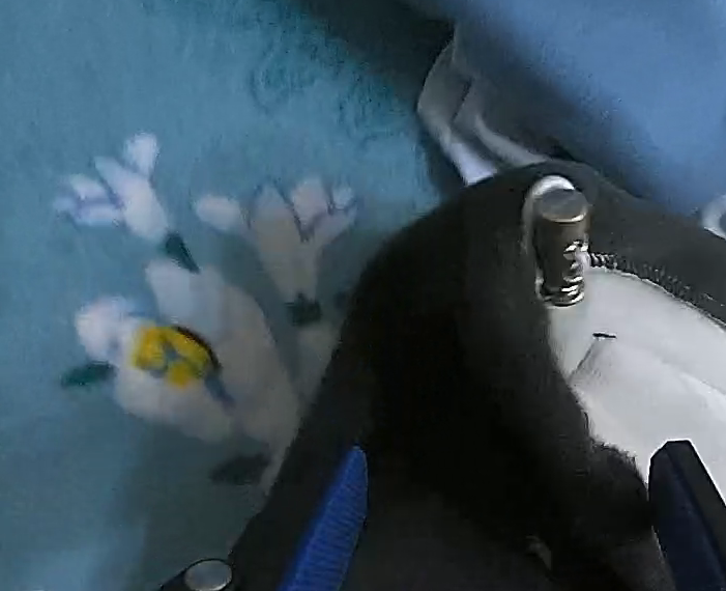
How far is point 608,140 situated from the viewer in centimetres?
16.6

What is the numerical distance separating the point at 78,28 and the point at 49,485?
0.410ft

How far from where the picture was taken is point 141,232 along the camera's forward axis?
0.554 ft

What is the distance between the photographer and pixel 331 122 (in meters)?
0.189

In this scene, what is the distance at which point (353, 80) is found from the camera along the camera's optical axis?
7.48 inches

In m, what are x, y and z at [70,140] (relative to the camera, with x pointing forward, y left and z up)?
(0.159, 0.082, 0.041)

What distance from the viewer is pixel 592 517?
0.110m

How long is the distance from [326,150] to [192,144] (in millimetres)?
41

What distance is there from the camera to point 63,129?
0.158 metres

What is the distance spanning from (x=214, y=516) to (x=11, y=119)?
4.92 inches

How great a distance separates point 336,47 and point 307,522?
0.145 metres

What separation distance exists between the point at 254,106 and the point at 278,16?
0.096 feet

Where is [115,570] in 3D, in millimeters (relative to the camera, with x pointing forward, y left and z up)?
(167, 77, -79)

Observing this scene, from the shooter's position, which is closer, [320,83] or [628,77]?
[628,77]

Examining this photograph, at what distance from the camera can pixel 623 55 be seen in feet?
0.489

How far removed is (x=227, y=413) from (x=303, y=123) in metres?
0.087

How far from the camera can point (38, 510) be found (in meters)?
0.158

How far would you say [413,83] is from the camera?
7.75 inches

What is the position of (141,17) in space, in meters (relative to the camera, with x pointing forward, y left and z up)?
(0.163, 0.067, 0.077)
